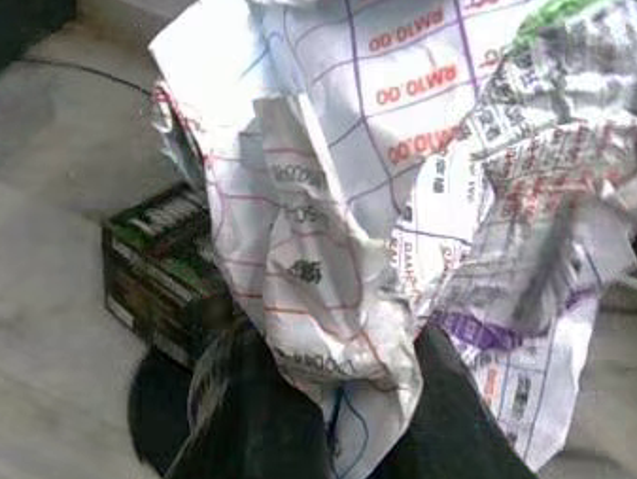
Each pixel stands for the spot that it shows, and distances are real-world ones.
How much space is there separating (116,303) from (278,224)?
939 mm

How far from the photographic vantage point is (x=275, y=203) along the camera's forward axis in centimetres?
6.7

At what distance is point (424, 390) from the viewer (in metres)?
0.068

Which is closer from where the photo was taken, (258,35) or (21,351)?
(258,35)

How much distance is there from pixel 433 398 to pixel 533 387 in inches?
1.80

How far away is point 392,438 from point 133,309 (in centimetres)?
91.5

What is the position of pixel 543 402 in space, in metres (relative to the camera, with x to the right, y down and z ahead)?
(0.031, 0.023, 0.108)

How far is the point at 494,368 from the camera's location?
4.15 inches

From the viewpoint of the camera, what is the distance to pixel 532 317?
0.102 metres

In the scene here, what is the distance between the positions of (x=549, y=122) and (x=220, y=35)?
3.2cm

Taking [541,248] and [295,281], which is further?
[541,248]

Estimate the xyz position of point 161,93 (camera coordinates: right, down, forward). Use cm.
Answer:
(-1.5, -1.4, 7.2)

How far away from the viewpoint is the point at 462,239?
0.231ft

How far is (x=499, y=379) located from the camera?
10.6 centimetres

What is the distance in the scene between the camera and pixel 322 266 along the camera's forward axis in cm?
6.3

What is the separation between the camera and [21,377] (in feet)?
2.936

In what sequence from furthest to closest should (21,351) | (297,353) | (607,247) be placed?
(21,351) > (607,247) > (297,353)

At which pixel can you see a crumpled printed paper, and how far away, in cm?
(413, 129), 6.5 cm
